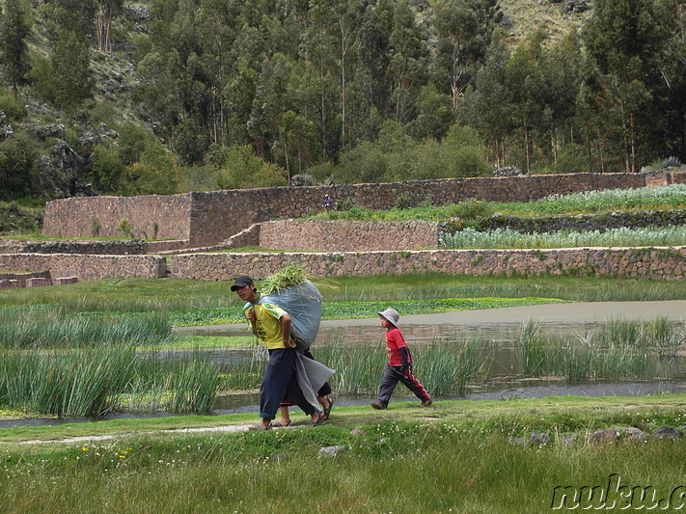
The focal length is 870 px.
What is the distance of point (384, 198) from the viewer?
5013 centimetres

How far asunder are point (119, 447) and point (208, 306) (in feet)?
64.2

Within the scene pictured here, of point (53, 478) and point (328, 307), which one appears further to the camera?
point (328, 307)

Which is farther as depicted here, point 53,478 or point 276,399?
point 276,399

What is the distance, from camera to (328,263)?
113 feet

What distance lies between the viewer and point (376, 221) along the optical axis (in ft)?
140

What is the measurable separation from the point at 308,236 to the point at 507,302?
19.6 metres

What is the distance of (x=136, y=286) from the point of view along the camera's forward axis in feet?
111

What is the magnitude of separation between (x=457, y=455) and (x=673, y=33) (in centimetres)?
6859

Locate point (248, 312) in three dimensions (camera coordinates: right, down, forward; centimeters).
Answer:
(-108, 64, 990)

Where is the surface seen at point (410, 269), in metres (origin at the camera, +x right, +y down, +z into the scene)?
(2.58, 0.48, 33.26)

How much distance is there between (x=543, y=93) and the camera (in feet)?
232

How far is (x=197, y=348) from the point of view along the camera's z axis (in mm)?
15506

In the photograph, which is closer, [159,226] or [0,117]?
[159,226]

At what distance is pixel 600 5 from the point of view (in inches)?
2408

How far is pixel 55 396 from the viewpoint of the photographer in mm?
12180

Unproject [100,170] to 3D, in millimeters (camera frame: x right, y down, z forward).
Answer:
(-19301, -6921, 69238)

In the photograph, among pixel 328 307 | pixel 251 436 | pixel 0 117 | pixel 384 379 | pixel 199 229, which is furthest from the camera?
pixel 0 117

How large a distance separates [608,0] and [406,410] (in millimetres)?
54276

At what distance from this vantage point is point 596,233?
3513 cm

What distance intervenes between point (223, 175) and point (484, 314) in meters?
42.2

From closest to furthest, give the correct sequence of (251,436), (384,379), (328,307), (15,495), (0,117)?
1. (15,495)
2. (251,436)
3. (384,379)
4. (328,307)
5. (0,117)

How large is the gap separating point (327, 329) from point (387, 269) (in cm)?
1202
